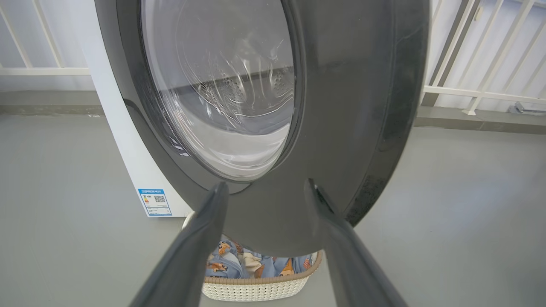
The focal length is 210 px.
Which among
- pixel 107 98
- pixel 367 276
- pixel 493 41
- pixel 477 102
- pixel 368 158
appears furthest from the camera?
pixel 477 102

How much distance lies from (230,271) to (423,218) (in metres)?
0.647

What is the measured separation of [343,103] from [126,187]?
2.690 feet

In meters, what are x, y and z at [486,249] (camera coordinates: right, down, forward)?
(0.637, 0.300, 0.595)

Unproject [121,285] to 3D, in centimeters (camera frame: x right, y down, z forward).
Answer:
(-34.1, 30.8, 45.4)

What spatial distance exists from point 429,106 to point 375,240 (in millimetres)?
1373

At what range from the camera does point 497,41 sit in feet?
3.788

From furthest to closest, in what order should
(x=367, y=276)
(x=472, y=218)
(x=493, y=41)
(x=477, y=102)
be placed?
(x=477, y=102), (x=493, y=41), (x=472, y=218), (x=367, y=276)

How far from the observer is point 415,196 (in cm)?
78.2

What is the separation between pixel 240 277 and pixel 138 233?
0.339 meters

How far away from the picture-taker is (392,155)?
0.378 ft

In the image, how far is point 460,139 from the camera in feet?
4.011

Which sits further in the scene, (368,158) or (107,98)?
(107,98)

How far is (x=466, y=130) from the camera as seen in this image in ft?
4.417

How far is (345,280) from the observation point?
66 mm

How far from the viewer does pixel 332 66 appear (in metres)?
0.124

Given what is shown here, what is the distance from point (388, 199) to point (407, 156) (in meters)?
0.376

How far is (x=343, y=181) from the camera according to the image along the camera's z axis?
146 mm

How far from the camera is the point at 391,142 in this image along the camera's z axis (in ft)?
0.369

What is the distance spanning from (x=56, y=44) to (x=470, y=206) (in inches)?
80.24

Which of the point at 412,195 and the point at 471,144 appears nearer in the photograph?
the point at 412,195

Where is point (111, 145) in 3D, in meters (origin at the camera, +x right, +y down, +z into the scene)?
(-0.736, -0.018, 0.935)

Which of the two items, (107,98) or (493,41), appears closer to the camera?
(107,98)
